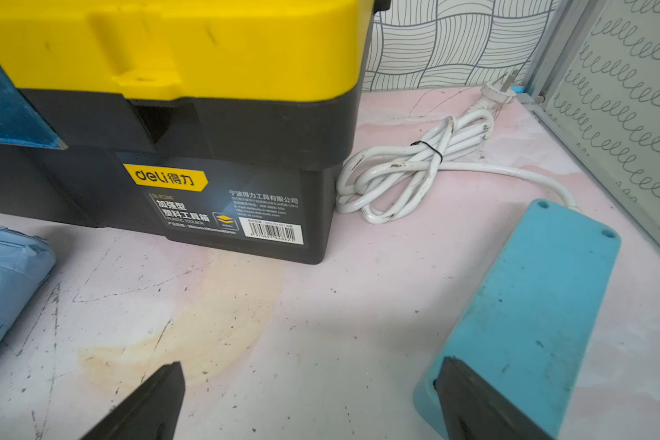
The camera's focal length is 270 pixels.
Query: what correction lines the end effector up with the yellow-lidded black toolbox at pixel (48, 122)? horizontal and vertical
Measure in cm. Answer in a sentence.
Result: Along its own axes, the gripper should go toward the yellow-lidded black toolbox at pixel (48, 122) by 12.7 cm to the left and 6.8 cm up.
Query: Would a 10 cm advance of the TCP along its approach vector fall short of the yellow-lidded black toolbox at pixel (48, 122)?
Result: no
